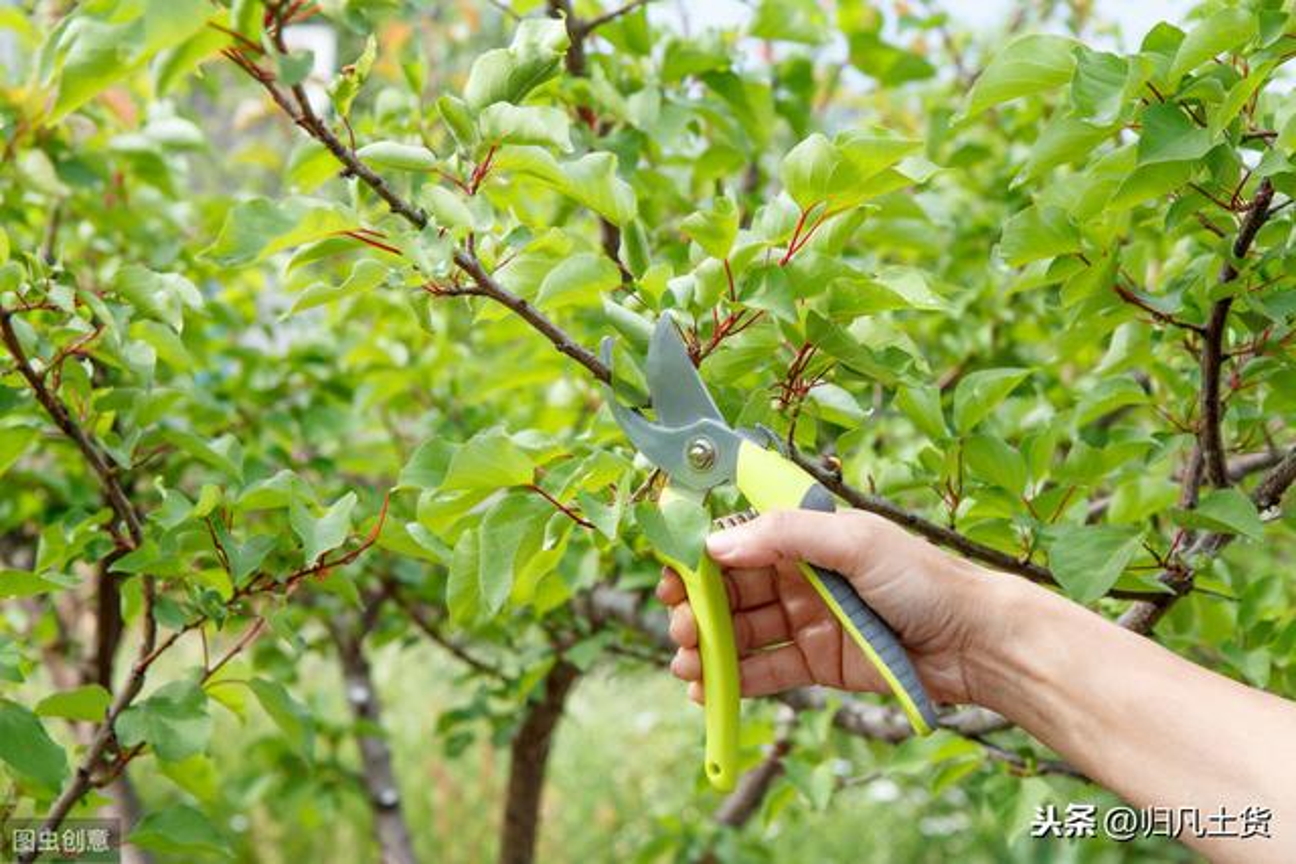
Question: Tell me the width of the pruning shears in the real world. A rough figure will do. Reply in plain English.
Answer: 72 millimetres or so.

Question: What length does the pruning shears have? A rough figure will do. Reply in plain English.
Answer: I make the pruning shears about 200 millimetres.

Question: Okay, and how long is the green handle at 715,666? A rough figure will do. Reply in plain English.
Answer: 132 millimetres, roughly.

